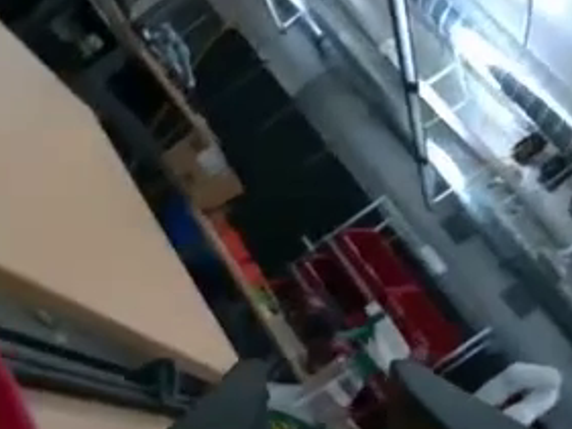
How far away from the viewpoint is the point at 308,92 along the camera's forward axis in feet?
17.27

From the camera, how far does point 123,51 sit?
3.55m

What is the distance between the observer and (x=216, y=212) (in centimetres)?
328.8

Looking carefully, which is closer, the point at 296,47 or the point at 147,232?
the point at 147,232

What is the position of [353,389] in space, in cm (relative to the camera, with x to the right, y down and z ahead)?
(7.2, 18.8, 69.4)

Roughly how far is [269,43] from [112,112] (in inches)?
93.86

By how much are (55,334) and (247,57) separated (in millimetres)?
5021

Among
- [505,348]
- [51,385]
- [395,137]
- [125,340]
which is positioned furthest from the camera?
[395,137]

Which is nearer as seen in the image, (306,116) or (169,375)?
(169,375)

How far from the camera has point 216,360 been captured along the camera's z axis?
1.00m

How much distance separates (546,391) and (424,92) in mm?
2930

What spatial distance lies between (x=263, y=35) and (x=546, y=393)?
408.0cm

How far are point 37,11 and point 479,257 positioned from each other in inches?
120.54

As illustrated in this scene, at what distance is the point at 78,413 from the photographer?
0.58 metres

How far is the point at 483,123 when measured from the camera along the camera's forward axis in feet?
14.84

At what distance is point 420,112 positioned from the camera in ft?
15.69

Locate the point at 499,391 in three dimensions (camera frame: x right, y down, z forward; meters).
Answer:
(0.778, 0.646, 2.361)

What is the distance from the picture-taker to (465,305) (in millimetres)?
4230

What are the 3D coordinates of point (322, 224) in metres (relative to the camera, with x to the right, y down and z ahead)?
(0.252, 0.079, 4.610)

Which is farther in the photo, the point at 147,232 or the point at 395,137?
the point at 395,137

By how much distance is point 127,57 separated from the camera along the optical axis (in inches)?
140.46

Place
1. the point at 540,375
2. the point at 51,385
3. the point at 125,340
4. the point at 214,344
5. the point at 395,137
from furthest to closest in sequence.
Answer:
the point at 395,137 → the point at 540,375 → the point at 214,344 → the point at 125,340 → the point at 51,385

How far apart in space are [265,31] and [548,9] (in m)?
2.64
